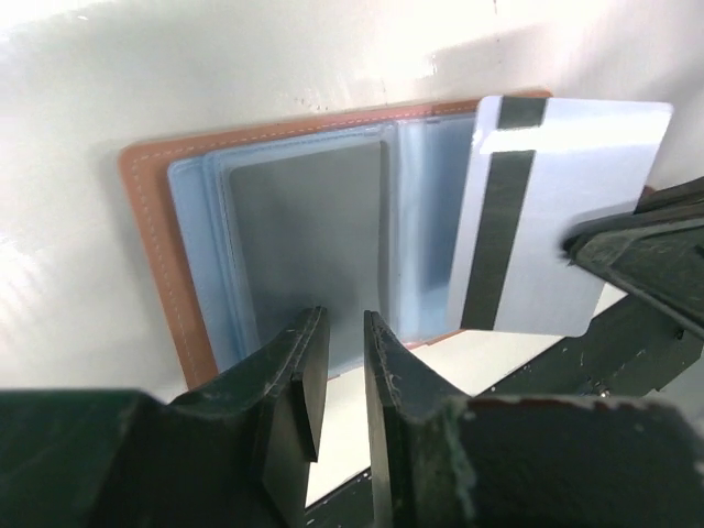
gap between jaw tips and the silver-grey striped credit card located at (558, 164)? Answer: That's about 83 mm.
